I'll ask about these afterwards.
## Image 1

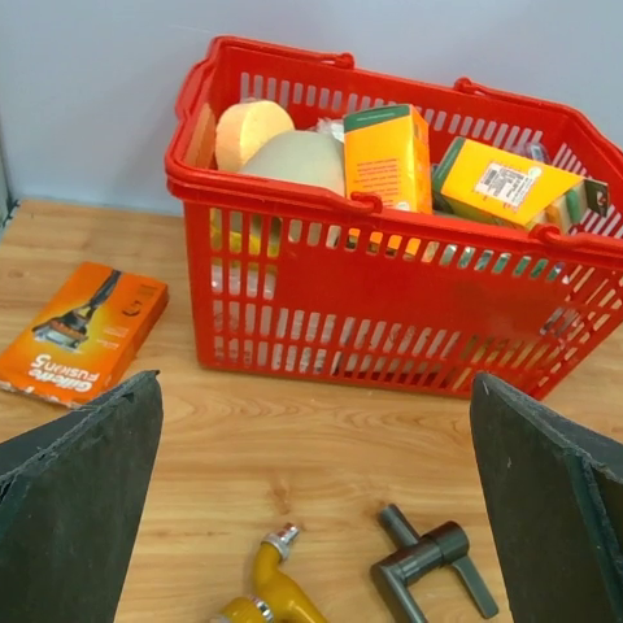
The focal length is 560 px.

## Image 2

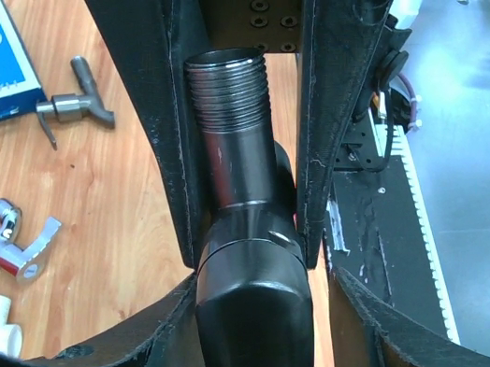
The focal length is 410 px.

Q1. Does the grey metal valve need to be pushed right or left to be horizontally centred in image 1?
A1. left

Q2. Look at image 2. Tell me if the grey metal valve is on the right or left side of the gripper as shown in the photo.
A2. left

